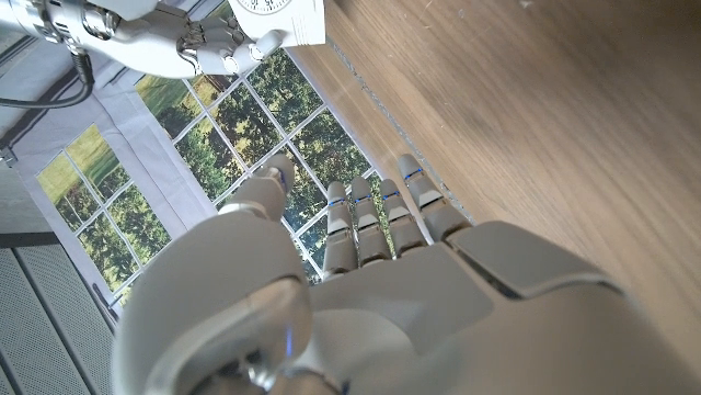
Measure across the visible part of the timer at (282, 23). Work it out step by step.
Physical size ~ 8.4 cm
Opposite edges: (239, 23), (324, 23)
Size in pixels = 324 - 239 = 85 px
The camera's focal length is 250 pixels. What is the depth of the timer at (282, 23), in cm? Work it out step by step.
Distance from the camera = focal length * physical size / size in pixels = 250 * 8.4 / 85 = 24.7 cm
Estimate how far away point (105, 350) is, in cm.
117.1
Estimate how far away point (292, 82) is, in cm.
64.9
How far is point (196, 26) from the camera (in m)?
0.278
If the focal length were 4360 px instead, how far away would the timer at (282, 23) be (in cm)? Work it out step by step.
Distance from the camera = focal length * physical size / size in pixels = 4360 * 8.4 / 85 = 430.9 cm
